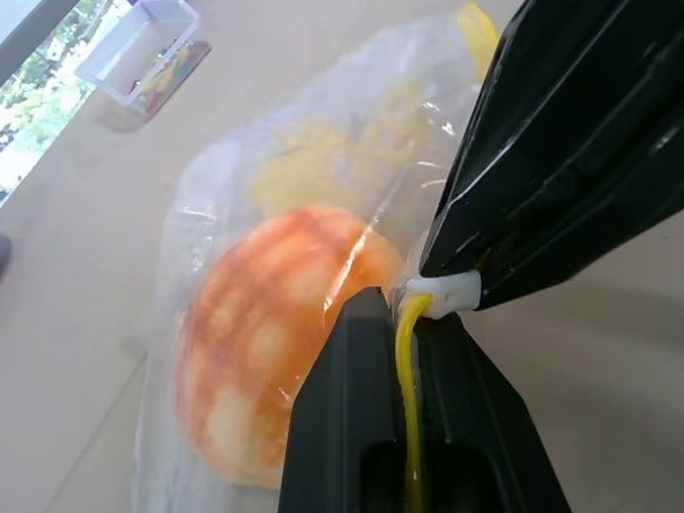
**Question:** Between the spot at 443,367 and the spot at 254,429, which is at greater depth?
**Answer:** the spot at 254,429

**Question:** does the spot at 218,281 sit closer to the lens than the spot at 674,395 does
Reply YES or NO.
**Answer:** NO

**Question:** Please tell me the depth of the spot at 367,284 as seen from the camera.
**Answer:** 11.1 cm

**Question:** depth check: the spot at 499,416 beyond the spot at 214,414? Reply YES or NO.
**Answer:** NO

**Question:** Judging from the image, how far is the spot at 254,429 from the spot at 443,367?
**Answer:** 7.4 cm

